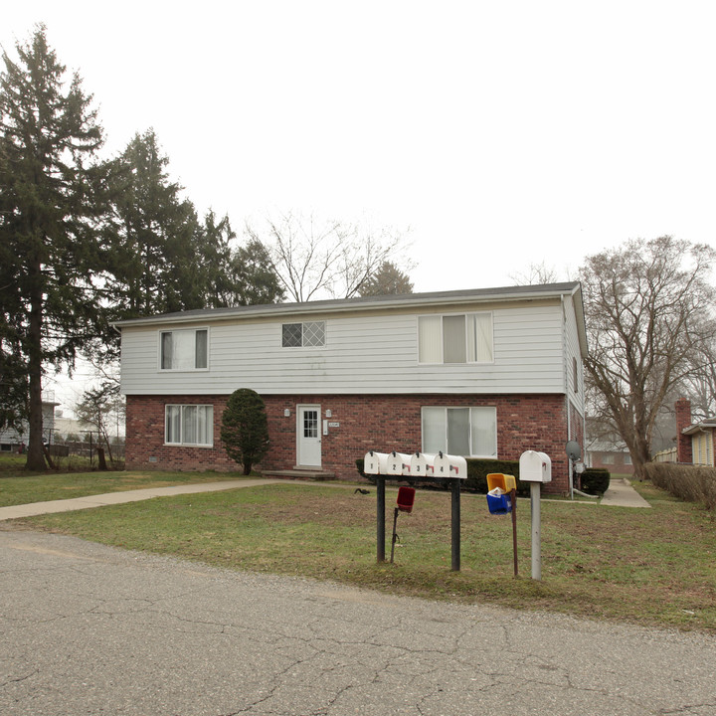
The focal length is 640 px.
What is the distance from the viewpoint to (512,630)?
4.64 m

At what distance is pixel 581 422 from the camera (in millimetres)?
24125

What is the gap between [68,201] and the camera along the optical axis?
2430cm

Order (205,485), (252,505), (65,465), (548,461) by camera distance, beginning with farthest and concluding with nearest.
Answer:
(65,465)
(205,485)
(252,505)
(548,461)

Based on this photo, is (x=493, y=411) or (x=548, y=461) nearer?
(x=548, y=461)

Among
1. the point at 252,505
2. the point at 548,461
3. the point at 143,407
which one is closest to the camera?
the point at 548,461

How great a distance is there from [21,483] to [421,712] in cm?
1529

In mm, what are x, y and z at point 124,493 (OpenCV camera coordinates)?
(-4922, 2865, 13461)

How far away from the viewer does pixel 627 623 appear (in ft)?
15.9

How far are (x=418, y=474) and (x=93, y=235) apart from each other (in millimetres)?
22697

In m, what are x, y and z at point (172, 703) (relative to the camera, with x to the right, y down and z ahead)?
(-0.98, 1.83, 3.38)

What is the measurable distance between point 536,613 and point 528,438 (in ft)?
36.3

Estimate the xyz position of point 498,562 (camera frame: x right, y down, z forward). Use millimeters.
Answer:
(1561, 2267, 7074)

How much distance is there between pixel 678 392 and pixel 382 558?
172 feet

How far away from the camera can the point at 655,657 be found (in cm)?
409

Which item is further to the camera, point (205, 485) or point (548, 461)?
point (205, 485)

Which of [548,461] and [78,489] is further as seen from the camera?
[78,489]

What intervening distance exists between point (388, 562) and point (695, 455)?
29060 millimetres

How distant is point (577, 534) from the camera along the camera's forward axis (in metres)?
9.23

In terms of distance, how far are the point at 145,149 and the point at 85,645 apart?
3866cm

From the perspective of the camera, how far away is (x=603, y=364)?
33.8 m

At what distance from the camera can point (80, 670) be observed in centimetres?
380

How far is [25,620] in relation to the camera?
4820 millimetres
